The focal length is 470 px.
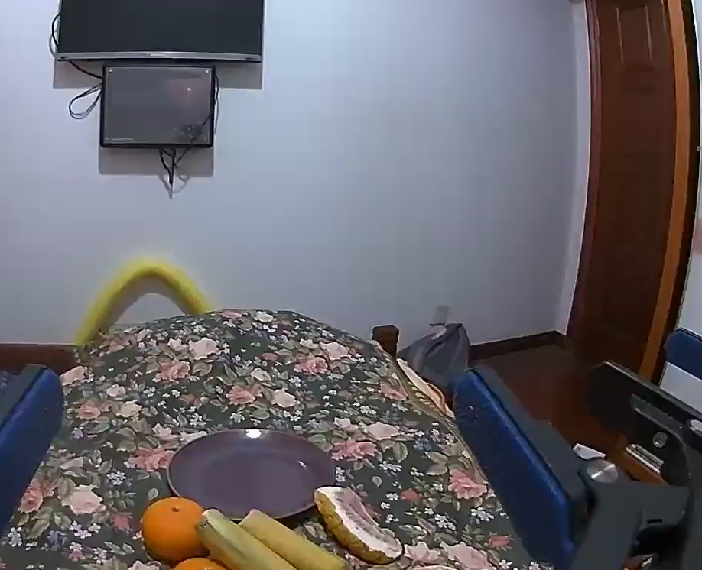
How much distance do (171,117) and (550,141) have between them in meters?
1.813

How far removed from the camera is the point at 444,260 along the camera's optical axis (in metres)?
2.093

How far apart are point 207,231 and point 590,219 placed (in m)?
1.903

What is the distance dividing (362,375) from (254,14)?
1.304 metres

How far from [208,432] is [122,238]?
1.163 meters

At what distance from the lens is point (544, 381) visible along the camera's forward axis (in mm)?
2145

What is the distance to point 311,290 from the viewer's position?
1874 millimetres

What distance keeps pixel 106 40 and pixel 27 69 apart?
324mm

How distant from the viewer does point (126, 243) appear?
1.542m

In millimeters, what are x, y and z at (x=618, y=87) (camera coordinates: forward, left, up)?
(1928, -1388, 912)

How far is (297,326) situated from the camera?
38.38 inches

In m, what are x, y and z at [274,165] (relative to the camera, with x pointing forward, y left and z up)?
(1.679, 0.275, 0.441)

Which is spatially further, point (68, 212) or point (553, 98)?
point (553, 98)

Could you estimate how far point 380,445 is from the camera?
0.614m

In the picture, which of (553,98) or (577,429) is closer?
(577,429)

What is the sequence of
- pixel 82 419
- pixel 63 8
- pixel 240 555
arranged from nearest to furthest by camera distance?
pixel 240 555 < pixel 82 419 < pixel 63 8

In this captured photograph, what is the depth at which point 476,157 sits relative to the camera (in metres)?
2.019

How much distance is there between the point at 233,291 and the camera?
5.735 ft

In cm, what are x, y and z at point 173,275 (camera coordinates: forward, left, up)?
(161.8, 64.0, 2.9)

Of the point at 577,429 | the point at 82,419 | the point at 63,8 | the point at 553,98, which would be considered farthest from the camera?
the point at 553,98

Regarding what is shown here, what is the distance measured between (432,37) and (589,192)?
1.157 metres

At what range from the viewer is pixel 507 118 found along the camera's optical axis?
2036mm

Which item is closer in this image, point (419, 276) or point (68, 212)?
point (68, 212)
